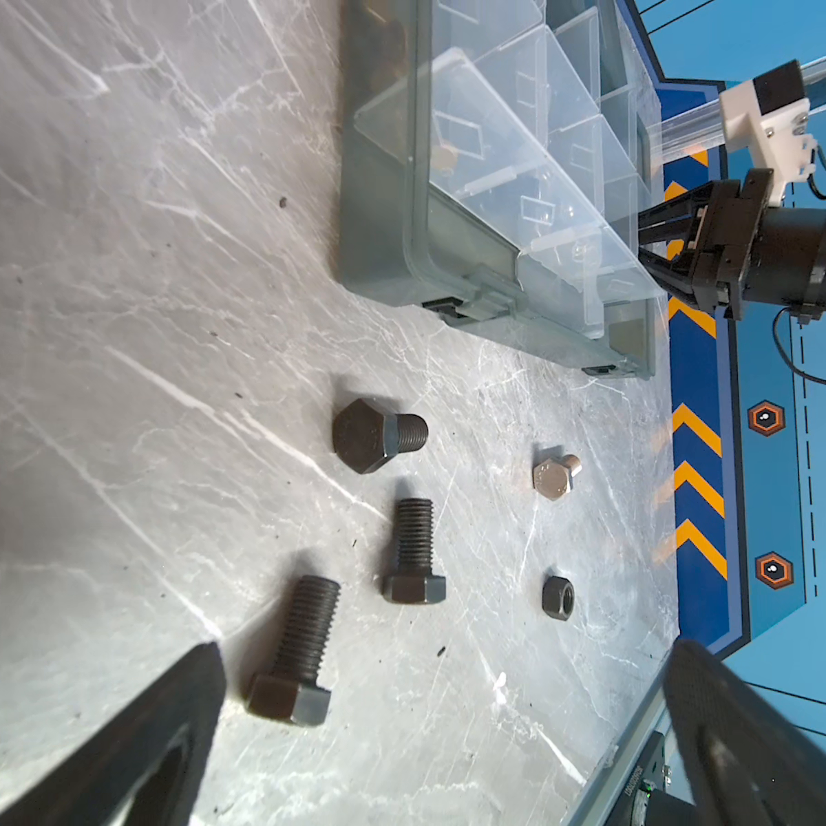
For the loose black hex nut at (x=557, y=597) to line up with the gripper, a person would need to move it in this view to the left.
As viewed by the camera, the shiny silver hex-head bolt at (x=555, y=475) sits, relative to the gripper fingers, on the right.
